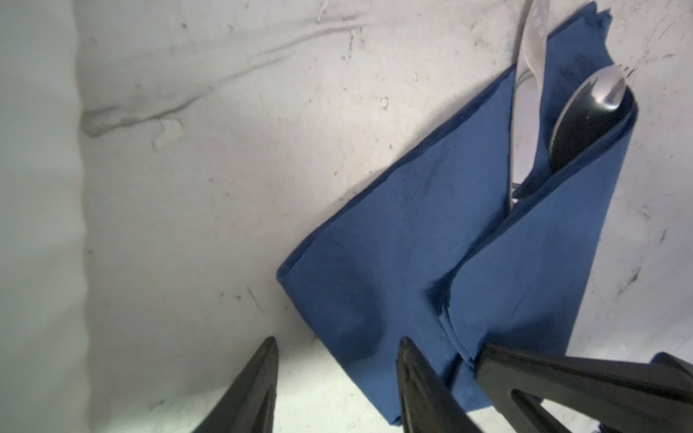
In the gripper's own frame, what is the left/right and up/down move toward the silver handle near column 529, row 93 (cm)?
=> Shift 9.2 cm right and 8.3 cm up.
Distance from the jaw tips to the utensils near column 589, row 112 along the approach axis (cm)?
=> 6.8 cm.
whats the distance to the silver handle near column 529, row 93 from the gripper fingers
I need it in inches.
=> It measures 5.5 in.
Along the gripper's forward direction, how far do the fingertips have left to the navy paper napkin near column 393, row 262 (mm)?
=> Still 23 mm.
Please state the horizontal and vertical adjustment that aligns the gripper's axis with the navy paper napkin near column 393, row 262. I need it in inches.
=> Shift 0.9 in right and 0.9 in up.
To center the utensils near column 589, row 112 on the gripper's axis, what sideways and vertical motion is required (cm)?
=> Go 12.7 cm right and 7.5 cm up.
